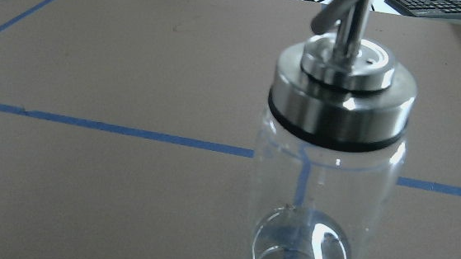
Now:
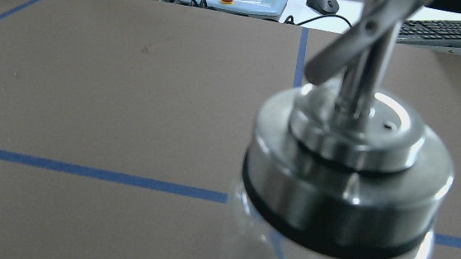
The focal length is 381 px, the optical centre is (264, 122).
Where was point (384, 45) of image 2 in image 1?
[364, 4]
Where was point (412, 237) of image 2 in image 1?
[389, 137]
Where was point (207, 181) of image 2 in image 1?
[236, 140]
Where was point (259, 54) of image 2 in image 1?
[280, 29]
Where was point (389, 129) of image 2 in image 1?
[370, 63]
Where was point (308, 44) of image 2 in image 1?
hidden
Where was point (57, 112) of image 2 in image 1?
[104, 84]
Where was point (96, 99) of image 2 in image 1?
[136, 72]
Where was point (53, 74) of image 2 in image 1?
[97, 51]
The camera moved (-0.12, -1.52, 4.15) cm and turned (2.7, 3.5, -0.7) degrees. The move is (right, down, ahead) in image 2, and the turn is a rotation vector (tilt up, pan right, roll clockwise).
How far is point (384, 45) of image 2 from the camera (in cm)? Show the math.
In image 1: (364, 4)
Lens distortion: small
Without the rotation = (364, 4) rotated by (-2.7, -3.5, 0.7) degrees = (340, 26)
Parallax in x = 340 - 384 = -44 px
Pixels from centre = 340 - 264 = 76 px
Depth = (focal length * move right - pixels from centre * move ahead) / parallax = (381 * (-0.12) - 76 * 4.15) / (-44) = (-45.72 - 315.4) / (-44) = -361.12 / (-44) = 8.2 cm
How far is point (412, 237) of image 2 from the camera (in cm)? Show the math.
In image 1: (389, 137)
Lens distortion: small
Without the rotation = (389, 137) rotated by (-2.7, -3.5, 0.7) degrees = (364, 156)
Parallax in y = 156 - 237 = -81 px
Pixels from centre = 156 - 122 = 34 px
Depth = (focal length * move down - pixels from centre * move ahead) / parallax = (381 * (-1.52) - 34 * 4.15) / (-81) = (-579.12 - 141.1) / (-81) = -720.22 / (-81) = 8.9 cm
